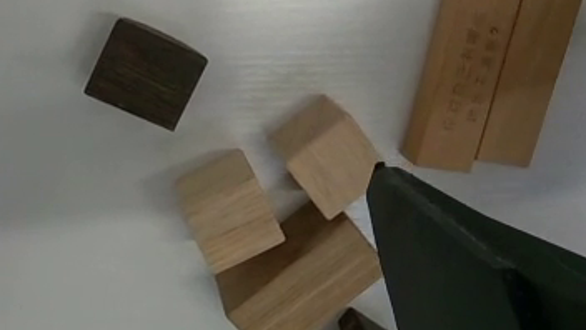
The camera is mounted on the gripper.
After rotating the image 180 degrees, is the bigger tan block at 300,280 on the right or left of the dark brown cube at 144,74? Left.
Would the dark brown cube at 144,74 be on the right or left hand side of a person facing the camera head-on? Right.
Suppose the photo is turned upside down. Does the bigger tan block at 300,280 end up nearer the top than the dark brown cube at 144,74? Yes.
